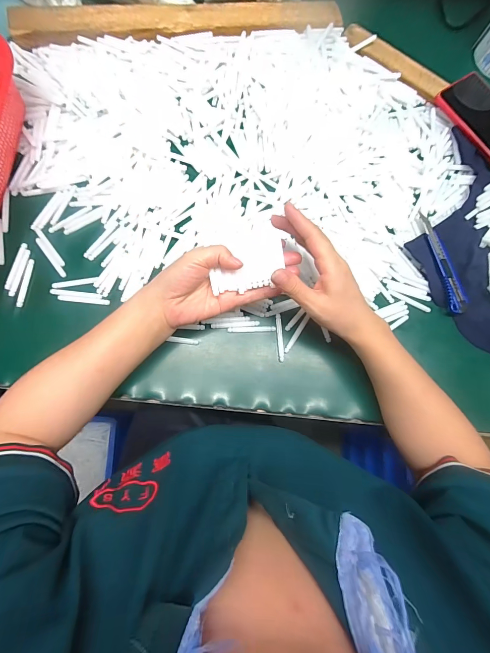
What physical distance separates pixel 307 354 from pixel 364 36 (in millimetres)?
467

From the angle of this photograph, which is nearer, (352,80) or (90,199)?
(90,199)

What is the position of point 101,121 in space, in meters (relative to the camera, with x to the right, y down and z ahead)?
(-0.187, -0.267, 0.406)

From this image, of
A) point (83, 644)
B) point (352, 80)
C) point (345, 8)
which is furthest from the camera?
point (345, 8)

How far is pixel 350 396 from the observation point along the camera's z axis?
383 mm

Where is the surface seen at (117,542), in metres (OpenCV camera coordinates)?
(-0.082, 0.138, 0.199)

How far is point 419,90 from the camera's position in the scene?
44.8 cm

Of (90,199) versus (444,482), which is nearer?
(444,482)

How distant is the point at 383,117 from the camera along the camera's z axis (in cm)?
44.6

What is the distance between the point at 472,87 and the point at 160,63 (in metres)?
0.511

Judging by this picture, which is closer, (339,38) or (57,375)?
(57,375)

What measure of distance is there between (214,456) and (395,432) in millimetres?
208

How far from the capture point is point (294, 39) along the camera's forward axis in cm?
44.3

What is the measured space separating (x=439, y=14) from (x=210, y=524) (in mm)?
751

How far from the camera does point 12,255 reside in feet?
1.238

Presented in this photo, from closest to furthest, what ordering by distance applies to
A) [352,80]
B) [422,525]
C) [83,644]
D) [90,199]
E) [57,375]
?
[83,644]
[422,525]
[57,375]
[90,199]
[352,80]

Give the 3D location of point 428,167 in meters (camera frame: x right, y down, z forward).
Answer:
(0.252, -0.219, 0.430)

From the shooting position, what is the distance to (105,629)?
0.520ft

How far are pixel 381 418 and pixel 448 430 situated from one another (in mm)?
67

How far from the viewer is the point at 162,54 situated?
0.430 metres

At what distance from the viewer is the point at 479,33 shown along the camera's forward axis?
0.474 metres

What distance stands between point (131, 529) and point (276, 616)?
0.103 metres

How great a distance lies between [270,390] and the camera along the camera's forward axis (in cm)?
37.4
